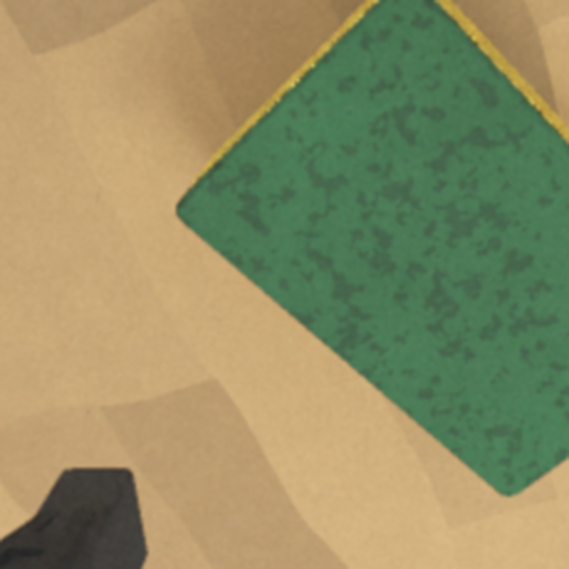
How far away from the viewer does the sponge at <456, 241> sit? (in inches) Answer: 6.1 inches.
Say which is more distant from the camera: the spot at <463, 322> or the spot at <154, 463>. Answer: The spot at <154, 463>.
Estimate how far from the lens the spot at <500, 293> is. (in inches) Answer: 6.3 inches.
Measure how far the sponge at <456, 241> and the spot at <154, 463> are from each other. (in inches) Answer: 4.7 inches.
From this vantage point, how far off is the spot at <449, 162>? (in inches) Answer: 5.9 inches.
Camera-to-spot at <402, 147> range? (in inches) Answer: 5.9 inches.
